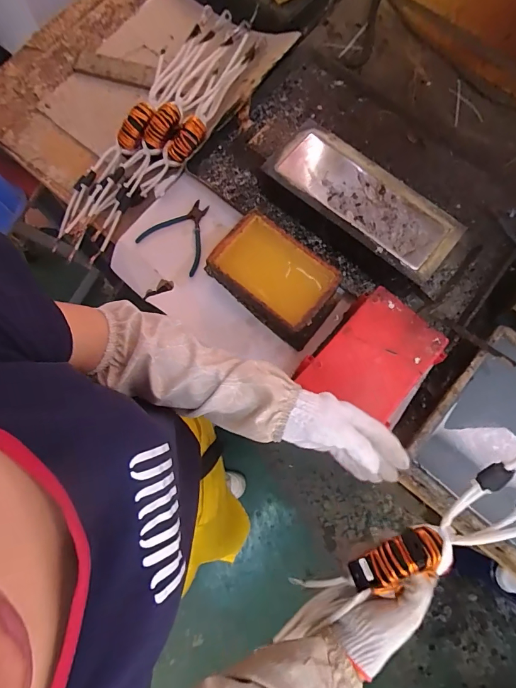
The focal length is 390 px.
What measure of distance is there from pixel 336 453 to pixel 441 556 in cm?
14.7

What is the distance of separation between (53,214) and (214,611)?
4.094ft

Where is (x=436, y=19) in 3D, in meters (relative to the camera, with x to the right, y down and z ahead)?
(0.395, -0.719, 0.855)

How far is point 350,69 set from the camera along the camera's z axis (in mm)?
817

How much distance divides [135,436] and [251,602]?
1.223 m

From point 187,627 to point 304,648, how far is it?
102.8 centimetres

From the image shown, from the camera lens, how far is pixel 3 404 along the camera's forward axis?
0.218m

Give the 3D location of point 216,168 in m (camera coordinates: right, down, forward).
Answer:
(-0.082, -0.348, 0.764)

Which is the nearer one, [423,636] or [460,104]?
[460,104]

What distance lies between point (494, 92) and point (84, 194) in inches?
34.95

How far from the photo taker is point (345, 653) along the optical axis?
15.75 inches

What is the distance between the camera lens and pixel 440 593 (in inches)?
50.57

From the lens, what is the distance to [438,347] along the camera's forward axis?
573mm

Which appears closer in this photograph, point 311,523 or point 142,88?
point 142,88

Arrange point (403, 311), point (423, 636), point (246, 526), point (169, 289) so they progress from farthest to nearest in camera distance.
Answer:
point (423, 636)
point (246, 526)
point (169, 289)
point (403, 311)

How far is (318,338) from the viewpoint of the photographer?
69.4cm

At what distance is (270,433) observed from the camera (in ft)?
1.317

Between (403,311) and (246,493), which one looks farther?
(246,493)

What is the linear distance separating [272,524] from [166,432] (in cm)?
116.1

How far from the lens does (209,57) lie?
2.493ft

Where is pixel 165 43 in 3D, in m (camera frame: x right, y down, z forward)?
(-0.213, -0.692, 0.887)

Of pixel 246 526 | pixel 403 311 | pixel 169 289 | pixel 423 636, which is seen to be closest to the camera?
pixel 403 311

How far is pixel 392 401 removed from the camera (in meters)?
0.554
